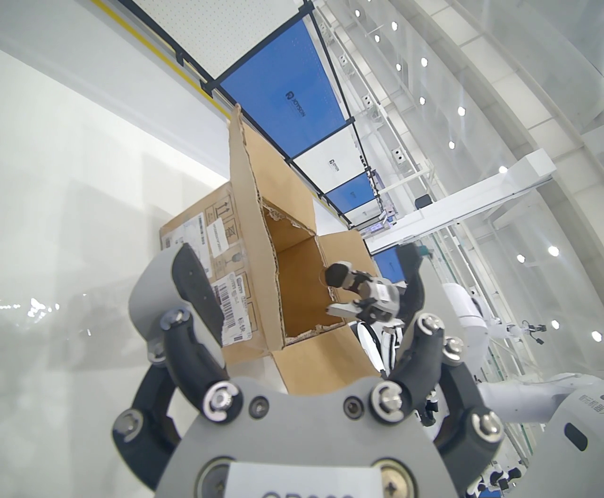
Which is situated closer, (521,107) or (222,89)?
(222,89)

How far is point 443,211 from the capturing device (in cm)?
477.0

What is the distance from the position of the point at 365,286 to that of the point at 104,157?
1.505ft

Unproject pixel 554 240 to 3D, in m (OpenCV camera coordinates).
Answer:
(4.856, -0.159, 4.091)

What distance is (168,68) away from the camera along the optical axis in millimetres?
1655

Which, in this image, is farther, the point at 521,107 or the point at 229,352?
the point at 521,107

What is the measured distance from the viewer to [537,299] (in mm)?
4628

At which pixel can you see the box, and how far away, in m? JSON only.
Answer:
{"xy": [292, 263], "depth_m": 0.579}

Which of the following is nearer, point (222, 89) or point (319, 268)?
point (319, 268)

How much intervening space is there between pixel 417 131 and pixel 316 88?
14.745 ft

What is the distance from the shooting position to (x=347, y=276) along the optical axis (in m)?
0.396

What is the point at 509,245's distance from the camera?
508.8cm

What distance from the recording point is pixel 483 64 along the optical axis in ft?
13.622

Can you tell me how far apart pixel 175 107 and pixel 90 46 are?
0.536 metres

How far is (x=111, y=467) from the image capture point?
19.7 cm

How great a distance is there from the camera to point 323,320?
1.692ft

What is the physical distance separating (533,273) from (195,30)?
703.6 centimetres

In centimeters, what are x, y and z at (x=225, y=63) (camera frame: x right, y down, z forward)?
(-74.5, -165.8, 193.6)
